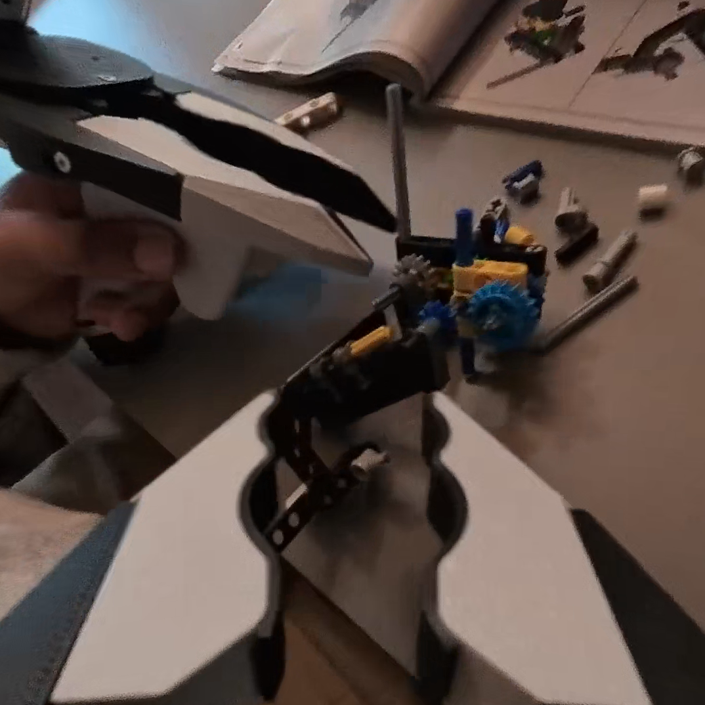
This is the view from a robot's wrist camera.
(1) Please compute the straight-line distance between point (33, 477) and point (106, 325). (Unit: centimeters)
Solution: Roughly 11.0 cm.
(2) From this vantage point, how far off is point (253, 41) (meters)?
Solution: I'd say 0.374 m.
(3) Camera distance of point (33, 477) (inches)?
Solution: Approximately 11.0 in.
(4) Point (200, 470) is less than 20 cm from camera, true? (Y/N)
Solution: Y
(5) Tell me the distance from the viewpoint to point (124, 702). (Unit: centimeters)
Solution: Close to 5.6 cm.
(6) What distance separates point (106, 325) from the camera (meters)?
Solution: About 0.237 m from the camera.
